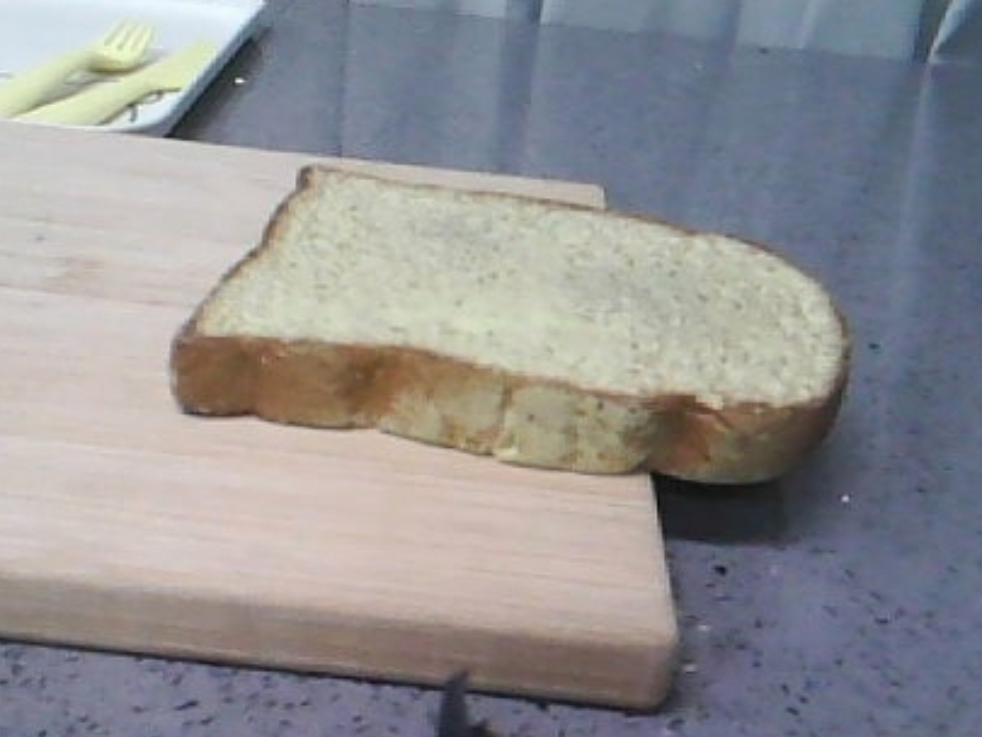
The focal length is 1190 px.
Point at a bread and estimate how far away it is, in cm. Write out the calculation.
Pixel: (515, 326)
Endpoints: (225, 274), (848, 370)
Span in pixels = √((848 - 225)² + (370 - 274)²) = 630 px
Actual span ≈ 13.9 cm
Distance from the camera = focal length · actual span / span in pixels = 1190 · 13.9 / 630 = 26.3 cm
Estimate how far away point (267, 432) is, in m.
0.25
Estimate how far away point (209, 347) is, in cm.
24.3
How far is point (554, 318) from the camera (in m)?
0.27
